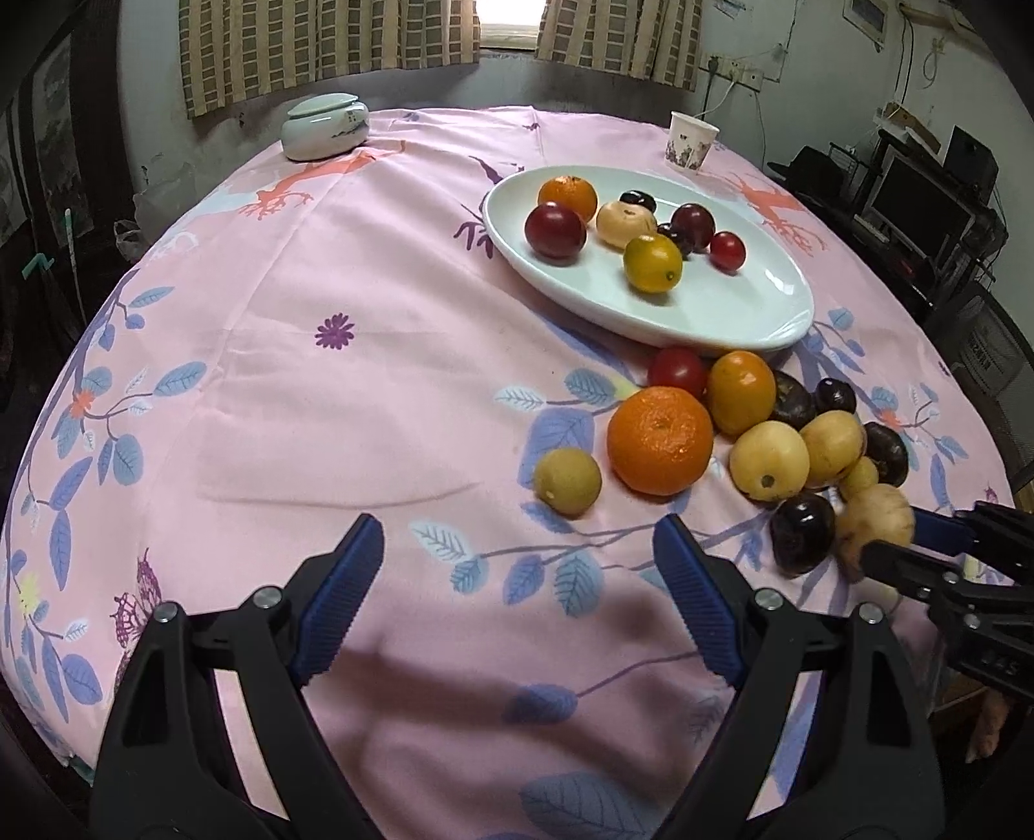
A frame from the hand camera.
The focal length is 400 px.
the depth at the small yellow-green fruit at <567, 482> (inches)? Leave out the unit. 5.7
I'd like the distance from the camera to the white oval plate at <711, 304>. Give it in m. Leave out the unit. 0.248
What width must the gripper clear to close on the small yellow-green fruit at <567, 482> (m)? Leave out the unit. 0.027
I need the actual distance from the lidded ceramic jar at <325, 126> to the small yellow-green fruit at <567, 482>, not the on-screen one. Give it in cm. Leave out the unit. 55.6
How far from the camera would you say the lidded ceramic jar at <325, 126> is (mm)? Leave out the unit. 392
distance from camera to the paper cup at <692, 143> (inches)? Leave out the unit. 16.3
